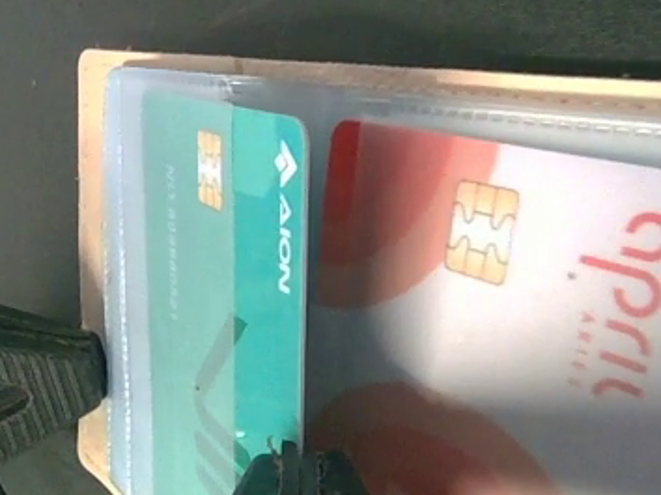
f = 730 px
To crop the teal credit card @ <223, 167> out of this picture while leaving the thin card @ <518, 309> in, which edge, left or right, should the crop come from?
left
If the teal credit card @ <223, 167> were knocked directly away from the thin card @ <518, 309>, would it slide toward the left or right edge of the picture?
left
